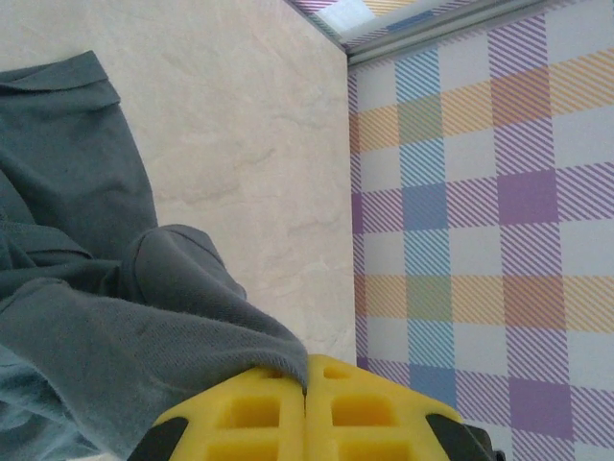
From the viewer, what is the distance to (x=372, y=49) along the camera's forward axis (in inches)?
30.19

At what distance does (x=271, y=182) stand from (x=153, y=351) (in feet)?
1.480

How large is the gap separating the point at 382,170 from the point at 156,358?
2.421 feet

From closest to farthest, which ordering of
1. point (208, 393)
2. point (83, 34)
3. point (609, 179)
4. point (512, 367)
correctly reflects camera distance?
point (208, 393), point (83, 34), point (609, 179), point (512, 367)

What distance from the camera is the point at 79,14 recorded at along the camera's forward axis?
0.327 metres

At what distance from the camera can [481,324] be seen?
670 millimetres

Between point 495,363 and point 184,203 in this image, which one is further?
point 495,363

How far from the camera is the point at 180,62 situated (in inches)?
16.35

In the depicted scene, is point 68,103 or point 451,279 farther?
point 451,279

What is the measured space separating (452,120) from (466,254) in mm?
254

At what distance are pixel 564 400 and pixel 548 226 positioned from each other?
280mm

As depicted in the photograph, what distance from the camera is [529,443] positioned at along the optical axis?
0.624 m

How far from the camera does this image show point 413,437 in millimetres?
57

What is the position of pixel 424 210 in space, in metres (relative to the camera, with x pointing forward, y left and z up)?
(0.733, -0.240, 0.041)

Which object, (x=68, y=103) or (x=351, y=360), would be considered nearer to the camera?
(x=68, y=103)

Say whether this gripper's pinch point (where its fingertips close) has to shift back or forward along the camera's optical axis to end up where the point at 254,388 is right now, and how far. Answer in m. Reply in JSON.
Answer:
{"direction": "back", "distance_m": 0.021}

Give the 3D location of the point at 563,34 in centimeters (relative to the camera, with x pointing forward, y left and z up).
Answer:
(61.0, -42.9, 32.3)

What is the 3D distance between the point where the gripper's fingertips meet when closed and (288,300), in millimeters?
465

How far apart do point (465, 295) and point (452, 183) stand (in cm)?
20.8

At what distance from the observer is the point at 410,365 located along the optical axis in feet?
2.428

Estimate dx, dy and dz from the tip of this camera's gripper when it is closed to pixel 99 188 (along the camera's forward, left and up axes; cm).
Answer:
(21.5, 16.7, 7.1)

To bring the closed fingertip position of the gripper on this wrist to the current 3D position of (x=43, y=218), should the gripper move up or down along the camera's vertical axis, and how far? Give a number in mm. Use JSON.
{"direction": "up", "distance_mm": 45}

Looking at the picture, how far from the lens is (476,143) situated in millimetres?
683

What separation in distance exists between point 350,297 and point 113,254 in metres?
0.485

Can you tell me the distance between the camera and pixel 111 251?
309 millimetres

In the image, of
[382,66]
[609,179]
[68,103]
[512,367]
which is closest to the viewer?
[68,103]

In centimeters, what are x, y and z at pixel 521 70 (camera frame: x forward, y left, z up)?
(64.3, -37.9, 27.8)
